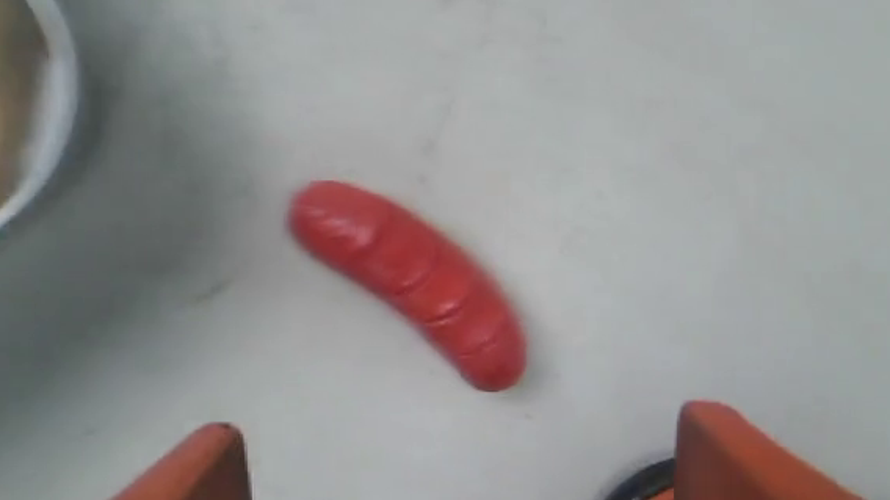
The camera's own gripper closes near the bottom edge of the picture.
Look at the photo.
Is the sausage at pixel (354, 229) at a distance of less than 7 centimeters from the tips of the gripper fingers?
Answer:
No.
